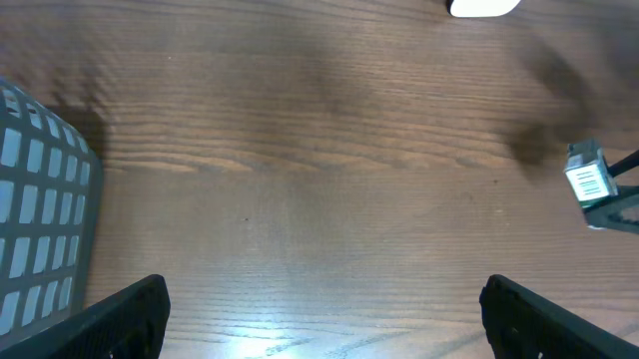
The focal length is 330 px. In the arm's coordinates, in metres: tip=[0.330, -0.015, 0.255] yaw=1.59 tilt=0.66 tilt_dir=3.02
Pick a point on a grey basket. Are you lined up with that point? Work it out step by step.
Grey basket: pixel (50, 164)
Spot straight below the gripper: (294, 257)
Offset right in the picture: about -0.194 m
Offset up in the picture: about 0.074 m
Picture right, in the arm's axes = (cos(yaw), sin(yaw)) = (cos(1.59), sin(1.59)) = (-0.019, 1.000)
Picture up, in the arm's axes = (-sin(yaw), cos(yaw)) = (-1.000, -0.019)
Move = offset right * picture right + offset up * picture up = -0.194 * (-0.019, 1.000) + 0.074 * (-1.000, -0.019) = (-0.070, -0.195) m
New position = tip + move = (0.330, -0.015) + (-0.070, -0.195) = (0.260, -0.210) m
Length of the move = sqrt((-0.070)^2 + (-0.195)^2) = 0.207 m
Lined up (within 0.02 m)? 0.207 >= 0.02, so no
